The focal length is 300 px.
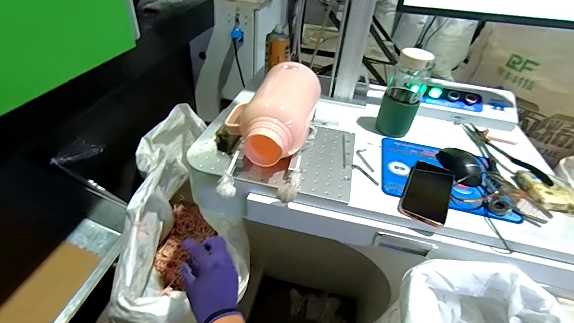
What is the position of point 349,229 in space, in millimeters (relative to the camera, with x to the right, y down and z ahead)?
(118, 128, 567)

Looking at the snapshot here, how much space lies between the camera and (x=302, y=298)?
104.4cm

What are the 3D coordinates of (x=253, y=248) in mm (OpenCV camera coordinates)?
(-115, 297, 1025)

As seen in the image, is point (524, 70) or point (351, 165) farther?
point (524, 70)

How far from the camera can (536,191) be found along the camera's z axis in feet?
1.890

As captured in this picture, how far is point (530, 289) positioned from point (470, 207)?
15.5 cm

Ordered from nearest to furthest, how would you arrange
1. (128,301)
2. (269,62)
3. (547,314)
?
(547,314)
(128,301)
(269,62)

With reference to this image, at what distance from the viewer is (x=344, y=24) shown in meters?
0.746

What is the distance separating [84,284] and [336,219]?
1.944ft

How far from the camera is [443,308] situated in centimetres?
52.7

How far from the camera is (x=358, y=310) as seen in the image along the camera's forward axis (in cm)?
100.8

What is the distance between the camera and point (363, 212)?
0.546 metres

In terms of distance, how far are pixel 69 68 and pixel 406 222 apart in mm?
674

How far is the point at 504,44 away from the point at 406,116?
0.525 meters

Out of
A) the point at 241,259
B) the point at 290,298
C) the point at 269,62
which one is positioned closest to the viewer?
the point at 241,259

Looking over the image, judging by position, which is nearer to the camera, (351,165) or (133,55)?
(351,165)

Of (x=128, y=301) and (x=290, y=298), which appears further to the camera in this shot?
(x=290, y=298)

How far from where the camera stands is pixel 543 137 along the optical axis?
3.079 feet

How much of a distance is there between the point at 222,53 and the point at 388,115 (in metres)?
0.936

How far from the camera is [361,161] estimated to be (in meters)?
0.641

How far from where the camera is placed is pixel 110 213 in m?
0.986

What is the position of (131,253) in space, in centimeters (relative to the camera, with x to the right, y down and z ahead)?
(-33.0, 19.6, 63.5)

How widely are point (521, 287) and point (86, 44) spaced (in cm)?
88.9
